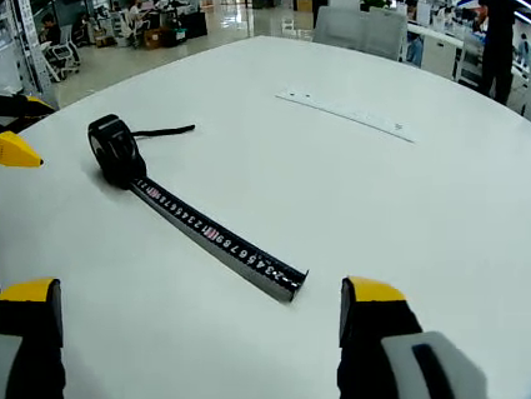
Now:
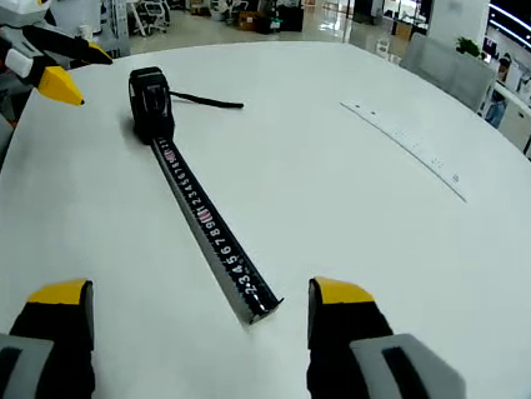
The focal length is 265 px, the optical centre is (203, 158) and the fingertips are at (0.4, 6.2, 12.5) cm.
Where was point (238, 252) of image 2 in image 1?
[253, 251]
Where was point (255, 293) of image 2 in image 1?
[283, 276]
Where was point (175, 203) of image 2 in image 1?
[179, 233]
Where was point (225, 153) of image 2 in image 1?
[200, 174]
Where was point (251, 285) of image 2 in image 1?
[277, 272]
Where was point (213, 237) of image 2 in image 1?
[227, 248]
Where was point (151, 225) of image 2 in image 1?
[168, 259]
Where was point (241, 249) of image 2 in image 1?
[255, 247]
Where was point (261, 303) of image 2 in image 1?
[292, 281]
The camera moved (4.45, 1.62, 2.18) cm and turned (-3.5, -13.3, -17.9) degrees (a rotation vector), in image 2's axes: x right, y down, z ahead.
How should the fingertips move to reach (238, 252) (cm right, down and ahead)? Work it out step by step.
Same point in image 1: (253, 251)
Lens distortion: small
With the camera's turn undone = (253, 251) rotated by (3.5, 13.3, 17.9) degrees = (287, 259)
Disparity in x = 287 − 238 = 49 px
Pixels from centre = 287 − 203 = 84 px
Depth = (focal length × move right − pixels from centre × move ahead) ÷ disparity = (265 × 4.45 − 84 × 2.18) ÷ 49 = (1179.25 − 183.12) ÷ 49 = 996.13 ÷ 49 = 20.3 cm
Right of the camera ≈ 2.8 cm
Down from the camera ≈ 7.6 cm
From the fingertips = (right, down, depth) − fingertips = (2.8, 7.6, 20.3) − (0.4, 6.2, 12.5) = (2.4, 1.4, 7.8) cm
Between the fingers? no
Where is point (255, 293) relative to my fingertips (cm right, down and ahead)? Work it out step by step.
Same point in image 1: (283, 276)
Lens distortion: noticeable, but triangulation still works here
With the camera's turn undone = (283, 276) rotated by (3.5, 13.3, 17.9) degrees = (310, 296)
Disparity in x = 310 − 255 = 55 px
Pixels from centre = 310 − 203 = 107 px
Depth = (focal length × move right − pixels from centre × move ahead) ÷ disparity = (265 × 4.45 − 107 × 2.18) ÷ 55 = (1179.25 − 233.26) ÷ 55 = 945.99 ÷ 55 = 17.2 cm
Right of the camera ≈ 3.8 cm
Down from the camera ≈ 9.8 cm
From the fingertips = (right, down, depth) − fingertips = (3.8, 9.8, 17.2) − (0.4, 6.2, 12.5) = (3.4, 3.6, 4.7) cm
Between the fingers? no
